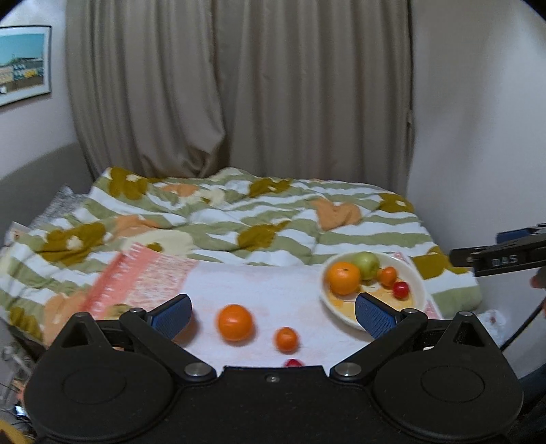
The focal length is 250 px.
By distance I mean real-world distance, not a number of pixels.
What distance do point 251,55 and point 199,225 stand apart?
3.211 ft

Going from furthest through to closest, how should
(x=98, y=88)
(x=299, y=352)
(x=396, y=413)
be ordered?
(x=98, y=88)
(x=299, y=352)
(x=396, y=413)

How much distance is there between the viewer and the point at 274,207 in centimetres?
111.1

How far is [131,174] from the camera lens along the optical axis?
114.8 centimetres

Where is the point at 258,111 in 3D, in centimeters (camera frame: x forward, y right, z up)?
(135.2, -8.7, 73.5)

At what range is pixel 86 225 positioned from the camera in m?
0.909

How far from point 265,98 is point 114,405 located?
1528mm

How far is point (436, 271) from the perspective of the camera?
0.603 meters

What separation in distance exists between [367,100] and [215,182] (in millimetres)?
1013

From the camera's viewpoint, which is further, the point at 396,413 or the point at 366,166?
the point at 366,166

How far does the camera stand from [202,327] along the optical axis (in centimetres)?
38.4

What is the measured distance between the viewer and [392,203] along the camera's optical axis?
113.7 centimetres

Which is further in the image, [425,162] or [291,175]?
[291,175]

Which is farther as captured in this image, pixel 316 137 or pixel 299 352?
pixel 316 137

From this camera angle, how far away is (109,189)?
1066 mm

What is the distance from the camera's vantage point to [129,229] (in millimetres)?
933

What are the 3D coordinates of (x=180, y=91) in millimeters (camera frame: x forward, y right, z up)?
(1175, -513, 807)

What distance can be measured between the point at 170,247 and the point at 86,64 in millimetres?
1440

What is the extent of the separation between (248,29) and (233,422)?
152.8 centimetres

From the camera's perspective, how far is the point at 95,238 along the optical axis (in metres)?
0.899

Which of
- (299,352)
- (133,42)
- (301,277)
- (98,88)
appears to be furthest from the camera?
(98,88)

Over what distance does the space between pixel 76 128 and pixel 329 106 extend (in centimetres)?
168.7

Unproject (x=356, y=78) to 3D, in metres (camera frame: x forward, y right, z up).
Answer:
(1.176, 0.469, 0.900)
